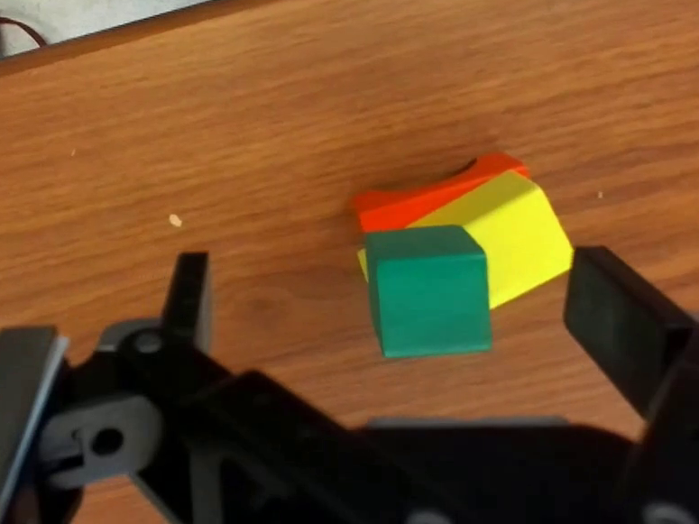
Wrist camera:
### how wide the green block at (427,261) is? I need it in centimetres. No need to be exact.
3 centimetres or so.

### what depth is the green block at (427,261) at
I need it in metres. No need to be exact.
About 0.16 metres.

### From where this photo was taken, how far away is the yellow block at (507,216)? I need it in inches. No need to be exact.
I'd estimate 8 inches.

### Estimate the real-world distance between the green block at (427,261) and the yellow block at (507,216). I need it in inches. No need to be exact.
The distance is about 2 inches.

